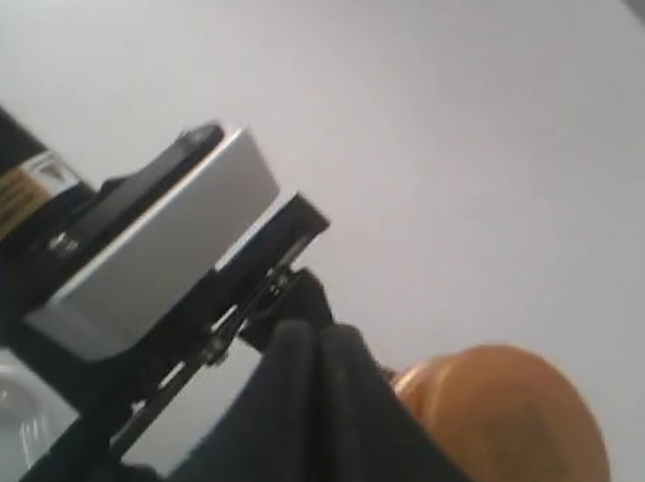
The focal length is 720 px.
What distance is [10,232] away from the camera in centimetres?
21.1

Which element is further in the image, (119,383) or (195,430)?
(195,430)

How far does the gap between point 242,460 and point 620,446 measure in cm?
34.5

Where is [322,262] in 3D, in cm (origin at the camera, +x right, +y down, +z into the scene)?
(0.0, 1.2, 40.4)

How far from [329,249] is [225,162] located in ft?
0.65

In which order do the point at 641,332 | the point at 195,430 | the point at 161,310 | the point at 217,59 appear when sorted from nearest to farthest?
the point at 161,310
the point at 195,430
the point at 641,332
the point at 217,59

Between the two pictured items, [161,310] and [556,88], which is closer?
[161,310]

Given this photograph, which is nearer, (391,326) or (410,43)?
(391,326)

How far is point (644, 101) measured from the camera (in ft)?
1.61

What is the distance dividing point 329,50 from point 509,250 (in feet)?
0.60

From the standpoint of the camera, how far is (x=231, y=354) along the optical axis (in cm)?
37.3

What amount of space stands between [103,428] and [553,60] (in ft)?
1.32

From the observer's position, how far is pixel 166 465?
34.4 cm

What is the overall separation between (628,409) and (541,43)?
0.856 feet

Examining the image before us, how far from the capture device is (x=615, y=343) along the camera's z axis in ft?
1.32

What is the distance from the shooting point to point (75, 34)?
0.47 m

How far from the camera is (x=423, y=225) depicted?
1.389 feet

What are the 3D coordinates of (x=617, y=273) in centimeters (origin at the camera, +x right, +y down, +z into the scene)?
(17.1, 1.9, 42.3)

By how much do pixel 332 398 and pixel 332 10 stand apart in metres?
0.45

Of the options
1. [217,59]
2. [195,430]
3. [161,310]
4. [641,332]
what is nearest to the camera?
[161,310]

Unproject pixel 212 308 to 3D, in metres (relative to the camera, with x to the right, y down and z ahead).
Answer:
(-0.036, 0.022, 0.240)

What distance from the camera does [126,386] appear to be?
9.09 inches

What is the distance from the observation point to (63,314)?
0.19 metres
